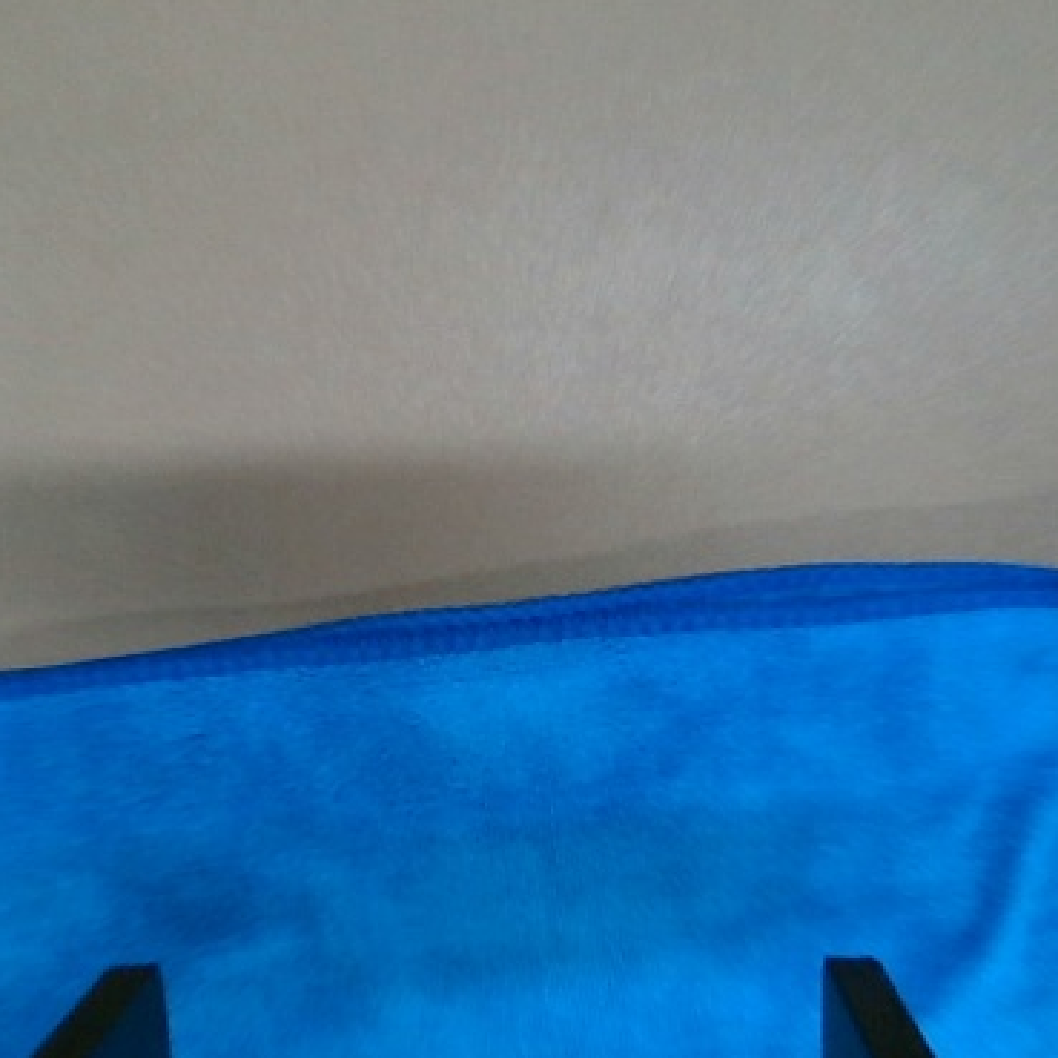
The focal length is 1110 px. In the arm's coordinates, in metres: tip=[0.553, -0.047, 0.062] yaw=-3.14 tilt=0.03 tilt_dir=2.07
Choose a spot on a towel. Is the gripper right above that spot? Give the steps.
Towel: pixel (488, 887)
Going straight down, the gripper lands at: (507, 841)
Error right in the image ≈ -0.004 m
Error up in the image ≈ -0.009 m
Image right, in the arm's axes = (cos(yaw), sin(yaw)) = (cos(-3.14), sin(-3.14)) = (-1.000, -0.002)
Image up, in the arm's axes = (-sin(yaw), cos(yaw)) = (0.002, -1.000)
Move = error right × image right + error up × image up = -0.004 × (-1.000, -0.002) + (-0.009) × (0.002, -1.000) = (0.004, 0.009) m
Goal = tip + move = (0.553, -0.047) + (0.004, 0.009) = (0.557, -0.038) m
Length of the move = √(0.004² + 0.009²) = 0.010 m
Lined up (within 0.02 m)? 0.010 < 0.02, so yes
